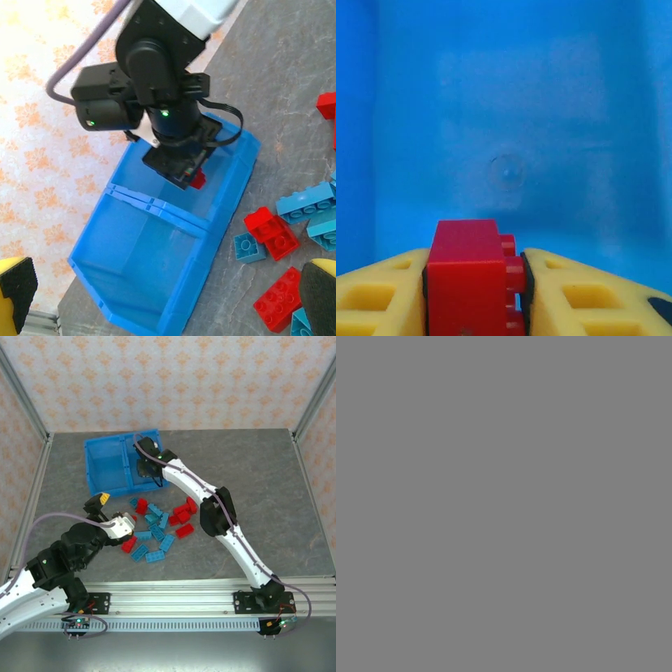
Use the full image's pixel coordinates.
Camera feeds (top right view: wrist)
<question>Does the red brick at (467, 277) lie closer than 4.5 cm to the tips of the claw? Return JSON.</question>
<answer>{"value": true}</answer>
